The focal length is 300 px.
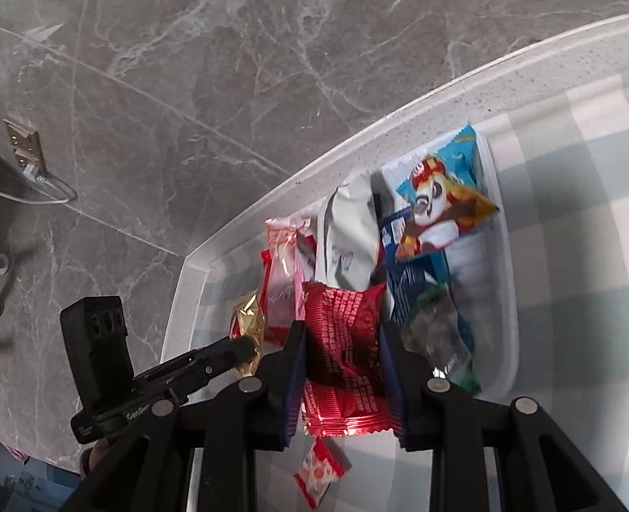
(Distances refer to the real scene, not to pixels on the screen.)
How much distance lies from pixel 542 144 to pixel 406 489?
27.3 centimetres

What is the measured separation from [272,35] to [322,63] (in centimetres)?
4.6

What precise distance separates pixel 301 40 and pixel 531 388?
278mm

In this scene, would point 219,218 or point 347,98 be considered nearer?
point 347,98

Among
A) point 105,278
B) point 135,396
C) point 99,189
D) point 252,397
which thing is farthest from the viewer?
point 105,278

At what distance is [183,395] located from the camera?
0.174 m

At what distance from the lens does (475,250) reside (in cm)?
18.7

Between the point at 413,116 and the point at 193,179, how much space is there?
0.966ft

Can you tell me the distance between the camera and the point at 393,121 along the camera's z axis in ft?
0.742

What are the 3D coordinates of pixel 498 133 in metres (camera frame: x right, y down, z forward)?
(0.144, -0.098, 0.186)

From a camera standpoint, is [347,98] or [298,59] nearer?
[298,59]

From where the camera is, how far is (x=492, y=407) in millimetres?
64

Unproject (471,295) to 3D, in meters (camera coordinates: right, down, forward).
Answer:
(0.106, 0.027, 0.179)

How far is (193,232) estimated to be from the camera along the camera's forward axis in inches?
21.13

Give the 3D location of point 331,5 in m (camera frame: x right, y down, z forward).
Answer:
(0.007, -0.168, 0.146)

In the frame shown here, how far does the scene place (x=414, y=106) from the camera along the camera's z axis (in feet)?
0.689

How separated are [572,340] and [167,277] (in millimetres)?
738

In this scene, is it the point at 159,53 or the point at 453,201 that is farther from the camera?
the point at 159,53

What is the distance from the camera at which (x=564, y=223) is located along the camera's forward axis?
13.7cm

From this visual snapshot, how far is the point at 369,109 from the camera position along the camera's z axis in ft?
0.757

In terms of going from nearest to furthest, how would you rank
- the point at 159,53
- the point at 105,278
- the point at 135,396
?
the point at 135,396 → the point at 159,53 → the point at 105,278

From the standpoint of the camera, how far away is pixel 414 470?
6.22 inches

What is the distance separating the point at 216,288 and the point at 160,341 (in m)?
0.215
